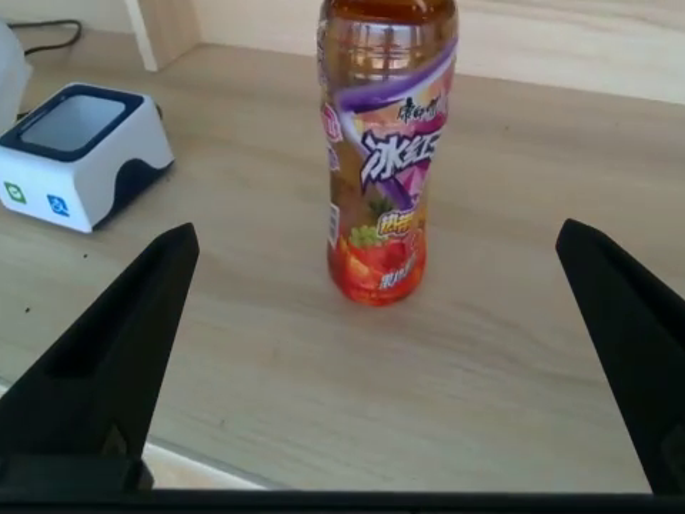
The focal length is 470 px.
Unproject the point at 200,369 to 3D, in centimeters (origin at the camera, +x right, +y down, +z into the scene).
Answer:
(-8.5, 6.8, 28.1)

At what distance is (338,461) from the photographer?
0.791ft

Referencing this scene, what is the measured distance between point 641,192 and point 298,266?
0.296m

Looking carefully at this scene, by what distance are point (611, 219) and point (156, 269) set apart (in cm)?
37.0

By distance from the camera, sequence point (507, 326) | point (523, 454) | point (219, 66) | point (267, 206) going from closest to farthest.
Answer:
point (523, 454), point (507, 326), point (267, 206), point (219, 66)

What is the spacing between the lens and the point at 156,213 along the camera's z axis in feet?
1.253

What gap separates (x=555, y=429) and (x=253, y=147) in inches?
13.45

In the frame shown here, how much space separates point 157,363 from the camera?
0.314 feet

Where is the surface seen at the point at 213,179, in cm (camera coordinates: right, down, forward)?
(-11.3, -6.8, 41.1)

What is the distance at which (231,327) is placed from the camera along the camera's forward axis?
0.300 meters

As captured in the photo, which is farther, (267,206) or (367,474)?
(267,206)

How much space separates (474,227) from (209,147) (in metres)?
0.262

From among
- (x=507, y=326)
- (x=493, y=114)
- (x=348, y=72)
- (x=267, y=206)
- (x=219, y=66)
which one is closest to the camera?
(x=348, y=72)

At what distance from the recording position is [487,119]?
468mm

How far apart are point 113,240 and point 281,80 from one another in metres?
0.292

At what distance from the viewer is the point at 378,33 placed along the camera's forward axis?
184 millimetres

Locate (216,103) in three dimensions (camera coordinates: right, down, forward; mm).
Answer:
(-139, -169, 516)

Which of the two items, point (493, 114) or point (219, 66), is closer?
point (493, 114)

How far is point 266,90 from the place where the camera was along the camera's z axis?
1.748ft

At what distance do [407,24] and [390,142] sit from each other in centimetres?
5.0

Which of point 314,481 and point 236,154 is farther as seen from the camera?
point 236,154

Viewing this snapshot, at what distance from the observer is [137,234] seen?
364 millimetres

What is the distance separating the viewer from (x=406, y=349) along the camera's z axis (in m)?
0.287
